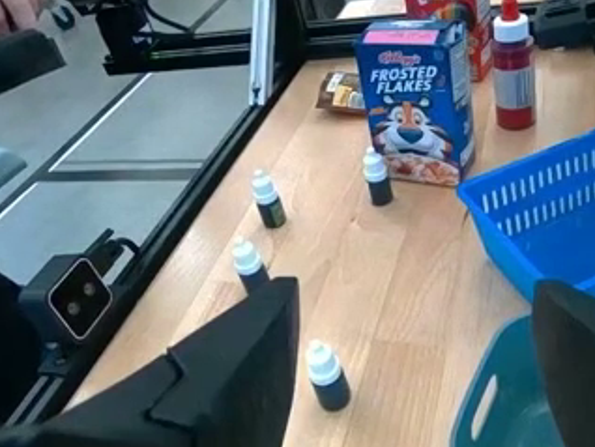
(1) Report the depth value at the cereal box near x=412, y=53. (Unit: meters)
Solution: around 0.426 m
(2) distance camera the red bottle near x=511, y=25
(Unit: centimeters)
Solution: around 47.9 cm
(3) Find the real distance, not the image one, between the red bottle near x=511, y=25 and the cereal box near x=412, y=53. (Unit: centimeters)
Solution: around 10.4 cm
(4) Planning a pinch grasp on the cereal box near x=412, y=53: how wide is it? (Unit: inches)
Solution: around 3.1 in
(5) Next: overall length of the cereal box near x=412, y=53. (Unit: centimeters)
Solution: around 12.5 cm
